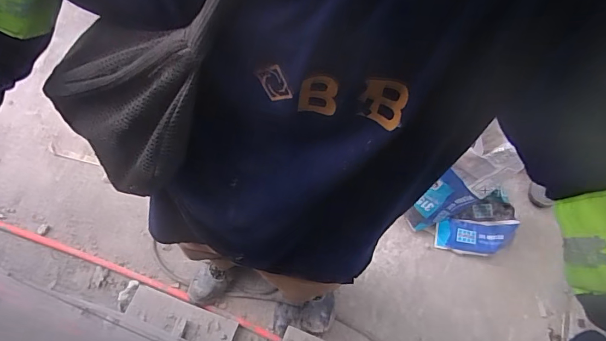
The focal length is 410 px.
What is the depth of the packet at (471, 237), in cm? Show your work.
Edge pixels: (434, 236), (513, 237)
Actual size ≈ 28.0 cm
Apparent size = √((513 - 434)² + (237 - 236)²) = 79 px
Distance = focal length · actual size / apparent size = 410 · 28.0 / 79 = 145.3 cm
